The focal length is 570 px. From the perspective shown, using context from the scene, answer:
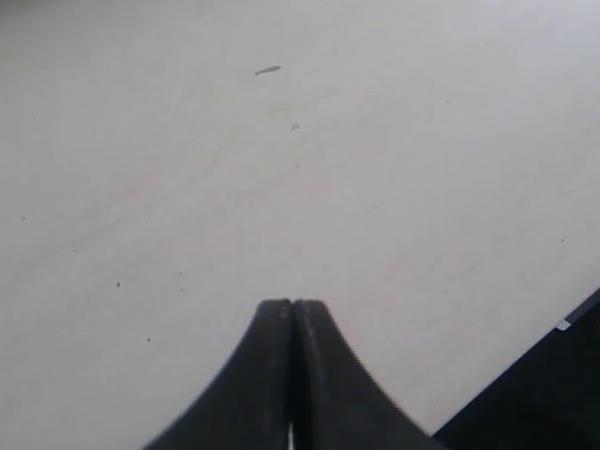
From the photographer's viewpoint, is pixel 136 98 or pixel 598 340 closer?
pixel 136 98

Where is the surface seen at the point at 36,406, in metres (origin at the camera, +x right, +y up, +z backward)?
(-0.117, -0.081, -0.263)

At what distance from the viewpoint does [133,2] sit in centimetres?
27.2

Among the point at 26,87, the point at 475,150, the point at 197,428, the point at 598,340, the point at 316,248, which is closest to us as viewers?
the point at 197,428

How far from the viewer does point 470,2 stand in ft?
1.067

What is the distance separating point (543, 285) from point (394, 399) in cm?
11.1

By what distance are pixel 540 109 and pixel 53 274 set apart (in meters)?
0.280

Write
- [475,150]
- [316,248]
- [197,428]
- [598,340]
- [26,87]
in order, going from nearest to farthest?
1. [197,428]
2. [26,87]
3. [316,248]
4. [475,150]
5. [598,340]

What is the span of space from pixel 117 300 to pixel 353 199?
0.129 m

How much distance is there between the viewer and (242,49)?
28.7 cm

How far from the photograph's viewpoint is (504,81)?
13.09 inches

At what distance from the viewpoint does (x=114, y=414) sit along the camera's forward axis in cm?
27.3

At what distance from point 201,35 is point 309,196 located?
0.098 meters

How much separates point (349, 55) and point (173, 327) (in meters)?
0.167

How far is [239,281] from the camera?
11.37 inches

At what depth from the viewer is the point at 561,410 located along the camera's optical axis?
1.132 feet

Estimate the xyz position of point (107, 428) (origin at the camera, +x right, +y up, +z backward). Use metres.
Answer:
(-0.089, -0.093, -0.272)

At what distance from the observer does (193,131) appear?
0.281 m

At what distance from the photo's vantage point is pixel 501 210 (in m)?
0.332

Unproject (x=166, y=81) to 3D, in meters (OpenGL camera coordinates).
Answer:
(-0.065, 0.070, -0.277)

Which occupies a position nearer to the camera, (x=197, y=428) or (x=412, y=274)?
(x=197, y=428)

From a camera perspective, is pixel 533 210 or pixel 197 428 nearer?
pixel 197 428

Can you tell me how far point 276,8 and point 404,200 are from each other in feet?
0.401
